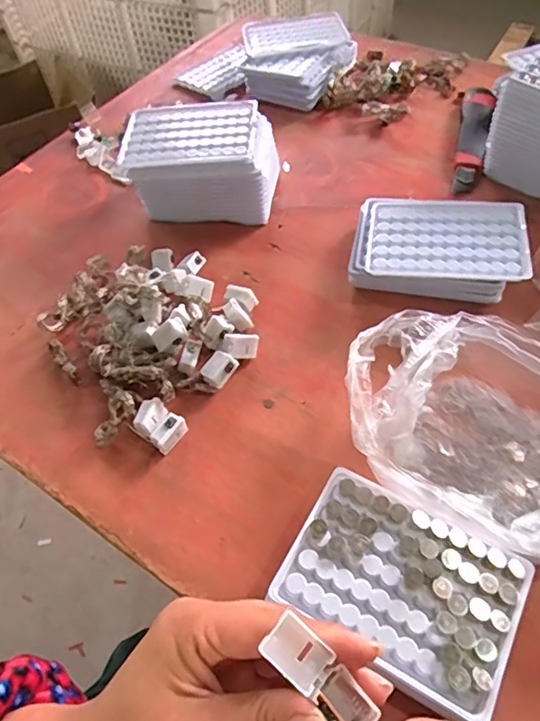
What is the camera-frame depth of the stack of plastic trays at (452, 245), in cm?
47.7
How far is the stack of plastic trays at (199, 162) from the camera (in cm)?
54.9
